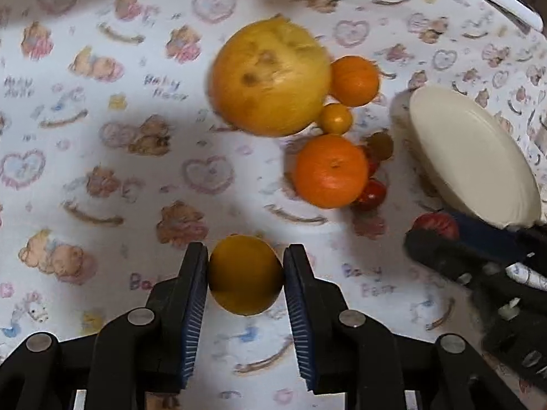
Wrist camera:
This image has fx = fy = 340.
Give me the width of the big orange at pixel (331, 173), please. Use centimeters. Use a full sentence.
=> The width across the big orange at pixel (331, 173) works out to 4.9 centimeters.
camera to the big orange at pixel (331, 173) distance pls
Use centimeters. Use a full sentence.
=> From the lens, the big orange at pixel (331, 173) is about 21.0 centimeters away.
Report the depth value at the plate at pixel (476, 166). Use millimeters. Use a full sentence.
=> From the viewpoint of this photo, the plate at pixel (476, 166) is 303 millimeters away.
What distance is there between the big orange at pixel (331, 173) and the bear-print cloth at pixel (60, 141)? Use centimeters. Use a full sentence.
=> A straight line from the big orange at pixel (331, 173) to the bear-print cloth at pixel (60, 141) would be 18.9 centimeters long.
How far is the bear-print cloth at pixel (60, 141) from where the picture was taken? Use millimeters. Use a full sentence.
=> Measured from the camera, the bear-print cloth at pixel (60, 141) is 221 millimeters away.
